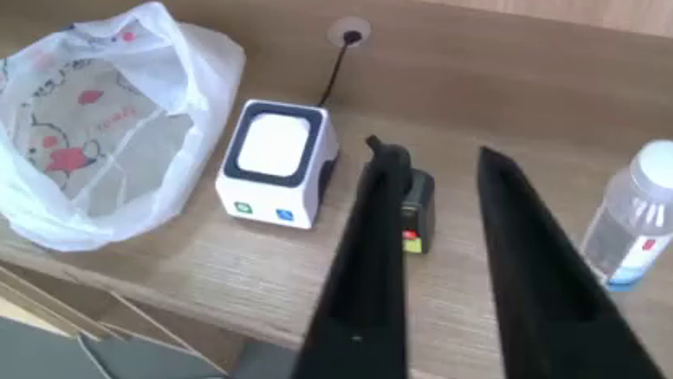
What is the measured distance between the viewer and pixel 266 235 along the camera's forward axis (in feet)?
1.88

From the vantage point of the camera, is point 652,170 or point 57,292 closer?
point 652,170

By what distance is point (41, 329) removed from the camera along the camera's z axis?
4.462 ft

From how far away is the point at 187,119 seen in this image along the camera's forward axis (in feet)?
2.22

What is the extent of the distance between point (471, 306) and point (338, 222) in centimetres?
16.4

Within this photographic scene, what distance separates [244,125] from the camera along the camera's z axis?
1.890 ft

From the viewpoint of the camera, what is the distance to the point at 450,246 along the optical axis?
0.54 m

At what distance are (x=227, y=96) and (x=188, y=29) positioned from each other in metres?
0.12

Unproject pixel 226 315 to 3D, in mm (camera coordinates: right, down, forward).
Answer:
(-105, 123, 532)

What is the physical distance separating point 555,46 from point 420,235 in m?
0.35

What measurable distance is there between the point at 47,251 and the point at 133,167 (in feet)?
0.41

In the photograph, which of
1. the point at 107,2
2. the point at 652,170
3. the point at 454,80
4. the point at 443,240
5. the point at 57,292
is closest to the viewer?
the point at 652,170

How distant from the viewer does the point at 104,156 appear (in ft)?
2.18

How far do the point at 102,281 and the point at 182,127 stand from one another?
0.661 ft

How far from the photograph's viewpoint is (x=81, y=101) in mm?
717

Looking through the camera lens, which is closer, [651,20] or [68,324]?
[651,20]

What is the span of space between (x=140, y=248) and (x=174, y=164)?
97 mm

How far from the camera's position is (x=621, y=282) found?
41.8cm

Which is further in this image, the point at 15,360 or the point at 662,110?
the point at 15,360

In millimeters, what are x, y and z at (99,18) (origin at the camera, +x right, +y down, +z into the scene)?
(-342, -250, 815)

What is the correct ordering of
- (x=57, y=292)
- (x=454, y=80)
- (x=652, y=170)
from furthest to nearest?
(x=57, y=292) > (x=454, y=80) > (x=652, y=170)

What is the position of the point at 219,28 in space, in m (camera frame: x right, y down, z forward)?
(-0.159, -0.224, 0.759)

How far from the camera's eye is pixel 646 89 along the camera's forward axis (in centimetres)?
61.0
